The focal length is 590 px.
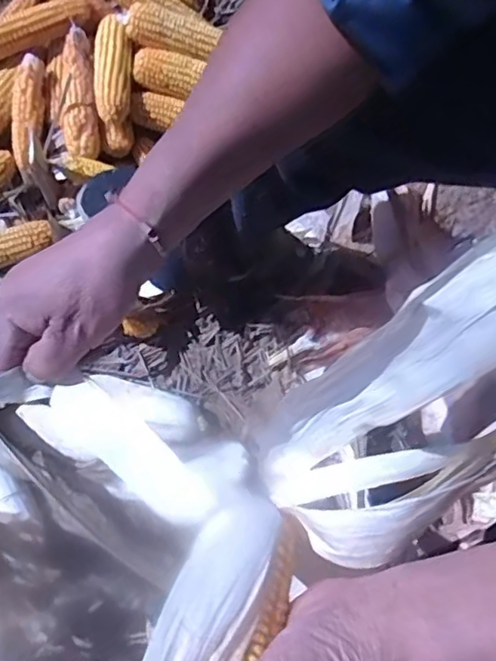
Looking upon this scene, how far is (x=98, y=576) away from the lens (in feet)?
2.001

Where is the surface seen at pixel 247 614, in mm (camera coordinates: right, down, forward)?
(0, 123, 255)

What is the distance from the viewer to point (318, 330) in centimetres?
75.0

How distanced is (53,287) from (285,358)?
0.484m

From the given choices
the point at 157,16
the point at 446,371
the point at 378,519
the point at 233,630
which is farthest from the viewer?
the point at 157,16

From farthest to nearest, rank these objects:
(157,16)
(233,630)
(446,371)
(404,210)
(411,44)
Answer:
1. (157,16)
2. (404,210)
3. (411,44)
4. (233,630)
5. (446,371)

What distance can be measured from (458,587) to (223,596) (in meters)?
0.097

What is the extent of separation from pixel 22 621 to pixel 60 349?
38.9 cm

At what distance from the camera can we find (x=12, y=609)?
0.567 m

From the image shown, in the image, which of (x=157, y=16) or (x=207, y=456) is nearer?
(x=207, y=456)

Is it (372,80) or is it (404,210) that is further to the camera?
(404,210)

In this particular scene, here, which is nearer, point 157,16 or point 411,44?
point 411,44

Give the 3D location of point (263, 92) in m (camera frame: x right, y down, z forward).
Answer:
(0.008, -0.129, 0.326)

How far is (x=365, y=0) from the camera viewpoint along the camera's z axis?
301 millimetres

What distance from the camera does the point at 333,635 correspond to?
231 mm

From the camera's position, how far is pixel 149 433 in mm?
706

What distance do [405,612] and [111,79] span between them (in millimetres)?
733

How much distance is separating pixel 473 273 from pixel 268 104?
183 millimetres

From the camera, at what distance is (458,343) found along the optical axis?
0.655 ft

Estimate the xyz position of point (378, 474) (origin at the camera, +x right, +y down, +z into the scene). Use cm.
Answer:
(6.4, 7.1, 29.5)

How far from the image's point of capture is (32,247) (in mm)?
774

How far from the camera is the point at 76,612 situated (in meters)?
0.582

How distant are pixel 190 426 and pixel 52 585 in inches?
9.05
